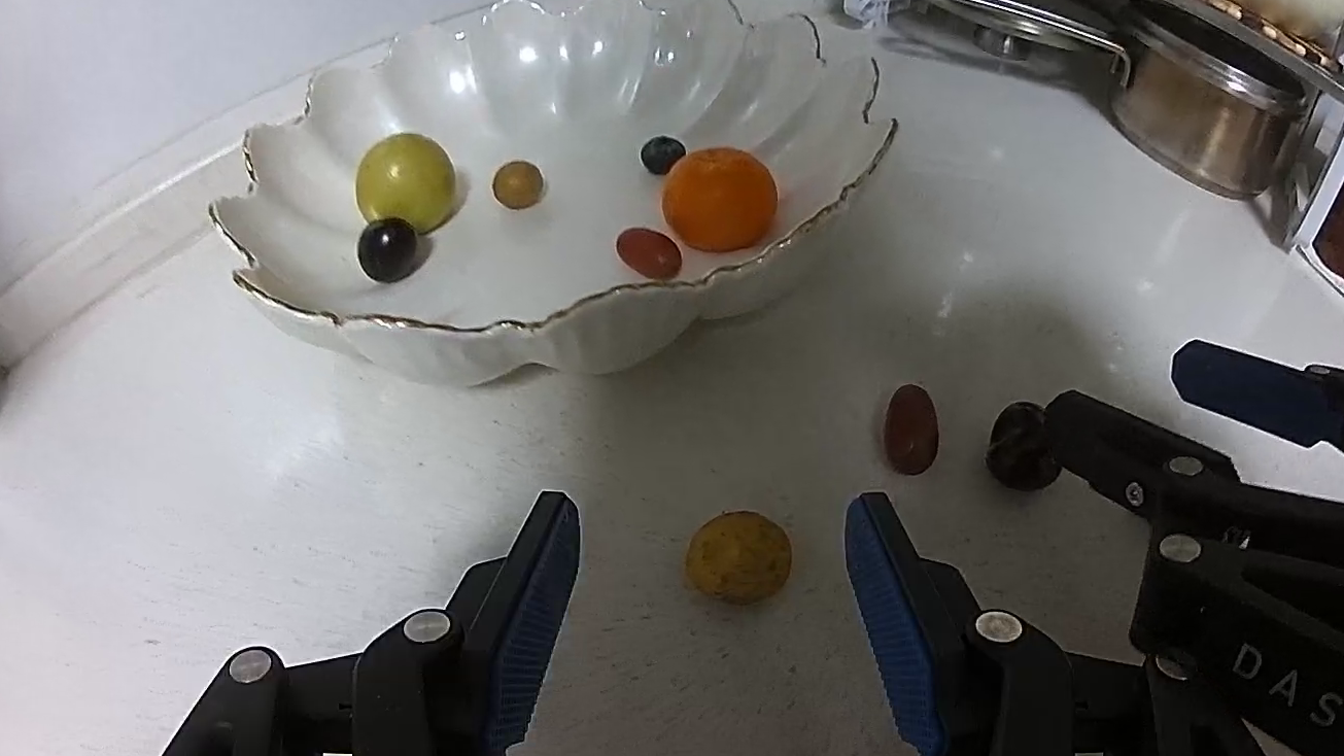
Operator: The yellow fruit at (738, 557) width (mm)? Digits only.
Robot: 27
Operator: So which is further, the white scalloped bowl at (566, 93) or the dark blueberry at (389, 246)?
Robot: white scalloped bowl
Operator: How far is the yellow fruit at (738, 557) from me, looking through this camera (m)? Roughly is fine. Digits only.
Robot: 0.16
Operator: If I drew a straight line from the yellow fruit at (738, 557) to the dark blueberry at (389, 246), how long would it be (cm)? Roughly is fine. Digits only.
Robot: 18
